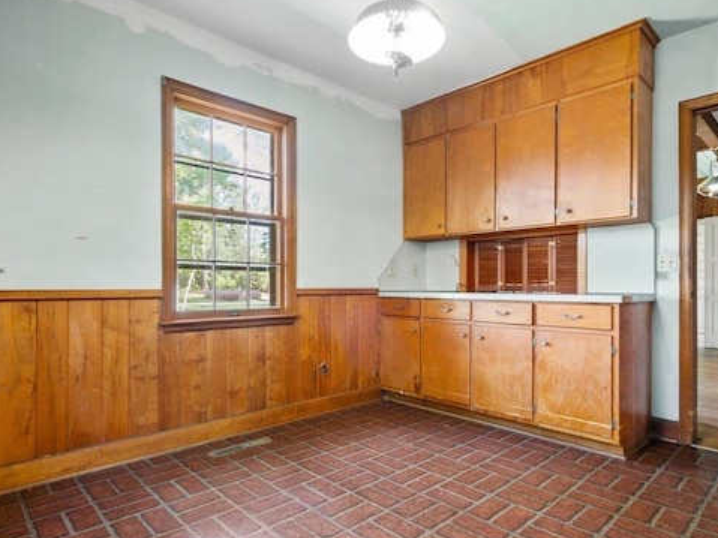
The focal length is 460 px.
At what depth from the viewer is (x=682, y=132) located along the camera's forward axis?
299cm

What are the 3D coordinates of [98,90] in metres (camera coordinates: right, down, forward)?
(-1.46, -1.00, 2.61)

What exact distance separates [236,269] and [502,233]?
216 cm

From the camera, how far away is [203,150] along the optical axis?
10.2 feet

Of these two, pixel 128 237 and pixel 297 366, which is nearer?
pixel 128 237

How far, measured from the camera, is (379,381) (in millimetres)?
4038

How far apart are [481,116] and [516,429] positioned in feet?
7.91

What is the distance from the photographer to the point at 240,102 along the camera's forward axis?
3237 mm

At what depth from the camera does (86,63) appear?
2.57m

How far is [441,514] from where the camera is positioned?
2.00 m

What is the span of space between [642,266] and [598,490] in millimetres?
1608

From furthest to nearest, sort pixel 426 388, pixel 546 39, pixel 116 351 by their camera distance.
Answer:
pixel 426 388 > pixel 546 39 > pixel 116 351

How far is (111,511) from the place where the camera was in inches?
80.2

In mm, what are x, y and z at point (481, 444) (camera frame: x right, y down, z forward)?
(791, 1130, 2912)

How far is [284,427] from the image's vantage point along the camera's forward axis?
326cm

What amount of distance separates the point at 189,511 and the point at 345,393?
1.86 m

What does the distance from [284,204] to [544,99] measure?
2.03 meters

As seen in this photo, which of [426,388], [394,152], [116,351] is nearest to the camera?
[116,351]

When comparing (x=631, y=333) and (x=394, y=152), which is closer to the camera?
(x=631, y=333)

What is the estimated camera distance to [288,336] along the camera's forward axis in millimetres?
3446

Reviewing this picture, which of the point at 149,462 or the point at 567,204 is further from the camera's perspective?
the point at 567,204

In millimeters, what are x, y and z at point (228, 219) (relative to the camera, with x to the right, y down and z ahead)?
(-904, -339, 3200)

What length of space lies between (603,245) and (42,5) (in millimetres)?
3735
